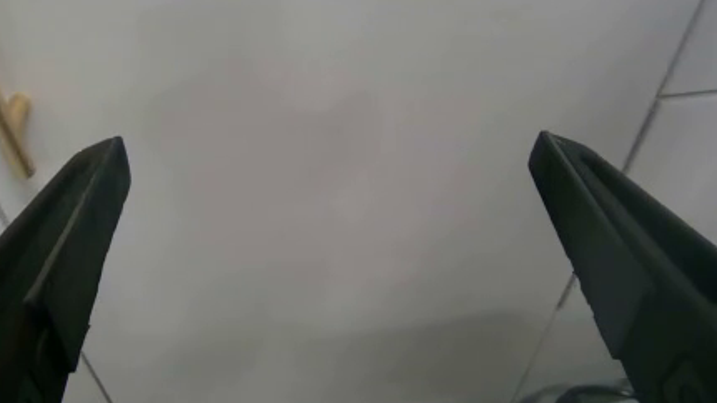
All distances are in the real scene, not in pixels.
The direct distance between the point at (x=240, y=308) and the point at (x=7, y=115) works out to 20.3 centimeters.
The estimated depth of the point at (x=316, y=9) from the camera is 22.4 centimeters.
The direct distance between the point at (x=112, y=308) and the point at (x=514, y=378) works out to 40.3 centimeters.
Looking through the camera, the point at (x=7, y=115) is about 21.7 centimeters away.
The point at (x=240, y=308) lies at roughly 37.1 centimeters from the camera.
